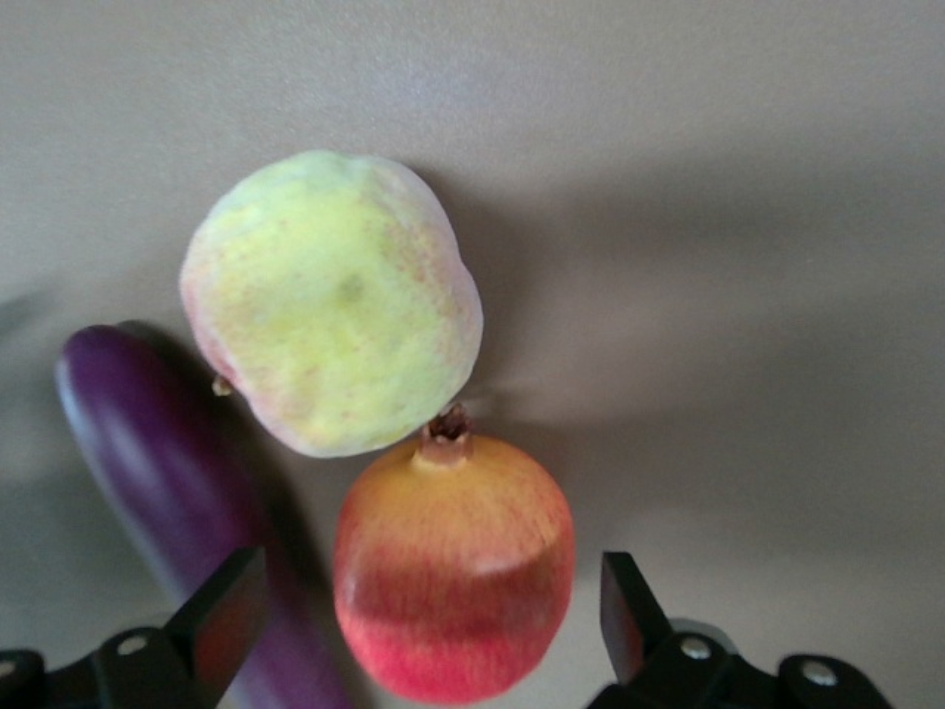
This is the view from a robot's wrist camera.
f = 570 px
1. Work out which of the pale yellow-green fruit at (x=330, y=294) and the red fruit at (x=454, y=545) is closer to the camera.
the pale yellow-green fruit
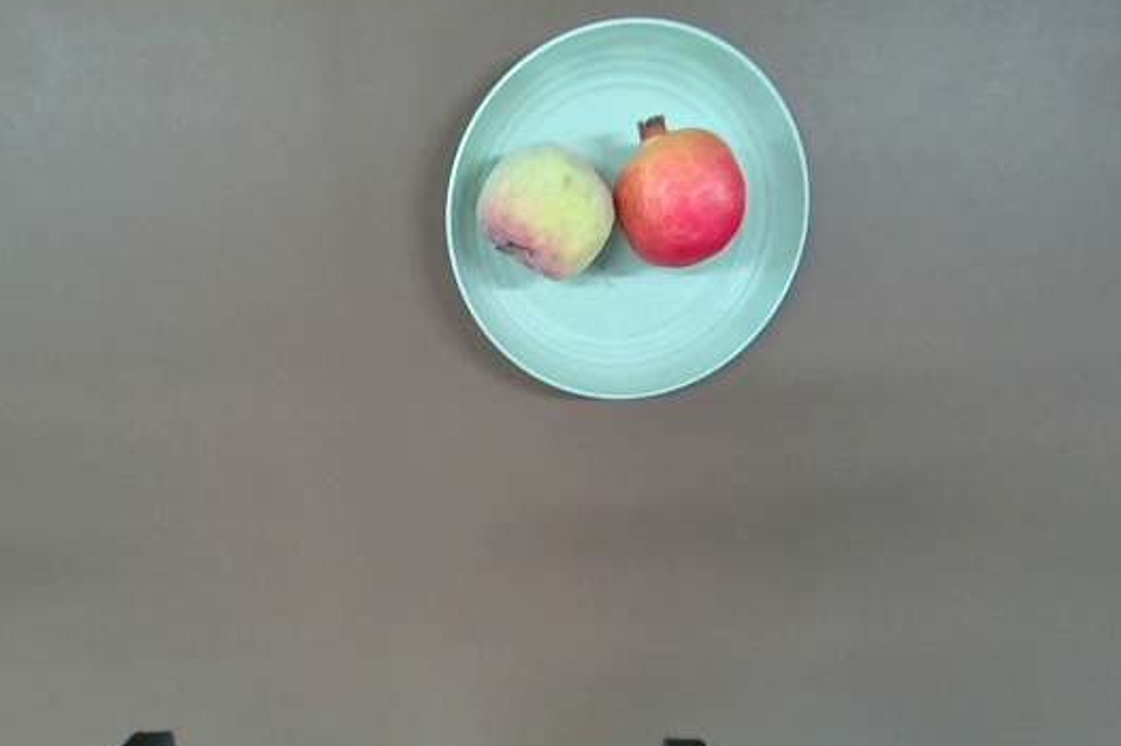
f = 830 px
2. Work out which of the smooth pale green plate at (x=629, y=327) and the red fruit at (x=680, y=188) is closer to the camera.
the red fruit
